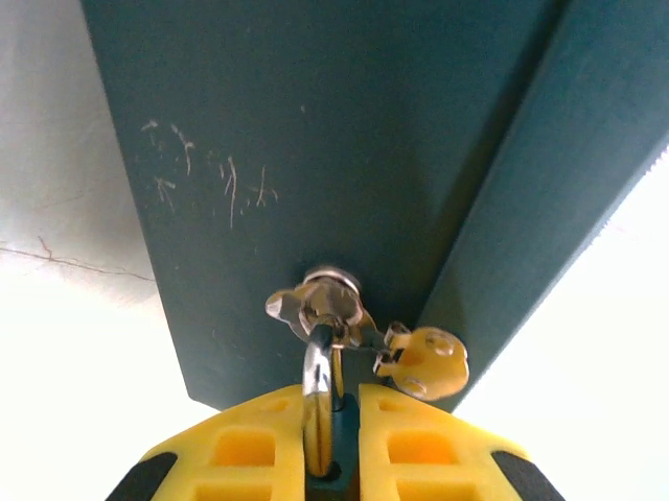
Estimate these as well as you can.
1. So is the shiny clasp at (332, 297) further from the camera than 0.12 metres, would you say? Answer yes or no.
No
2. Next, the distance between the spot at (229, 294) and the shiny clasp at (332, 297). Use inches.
About 1.3 inches
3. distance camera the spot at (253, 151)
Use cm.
About 7.3 centimetres
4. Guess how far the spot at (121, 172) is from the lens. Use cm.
About 10.6 centimetres
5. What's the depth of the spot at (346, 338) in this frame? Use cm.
About 8.2 centimetres
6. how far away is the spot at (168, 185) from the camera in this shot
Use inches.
About 3.3 inches
